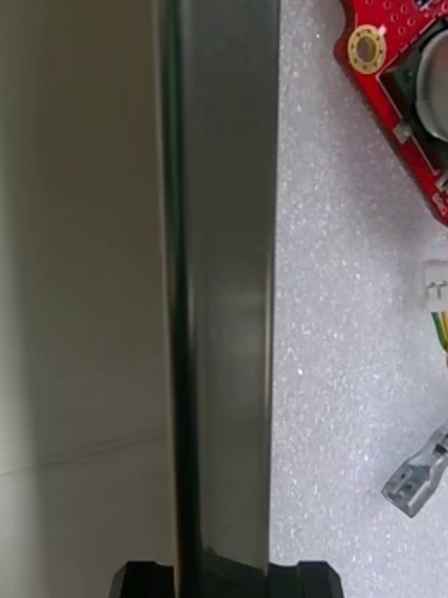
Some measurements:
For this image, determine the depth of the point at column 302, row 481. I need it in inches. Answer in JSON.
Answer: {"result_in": 6.5}
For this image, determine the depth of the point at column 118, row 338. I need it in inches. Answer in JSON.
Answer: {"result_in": 4.7}
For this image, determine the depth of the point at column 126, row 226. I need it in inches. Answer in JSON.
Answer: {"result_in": 4.4}
